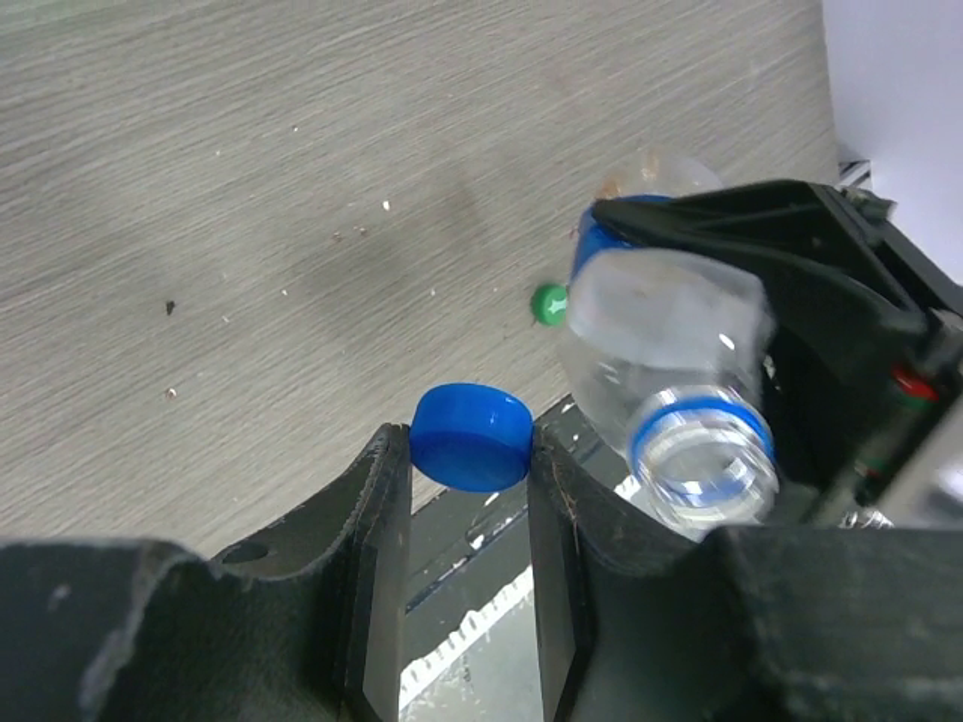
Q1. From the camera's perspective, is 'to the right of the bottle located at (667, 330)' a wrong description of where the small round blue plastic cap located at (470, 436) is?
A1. yes

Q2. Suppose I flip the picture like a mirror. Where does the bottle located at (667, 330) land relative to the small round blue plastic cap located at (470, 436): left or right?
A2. left

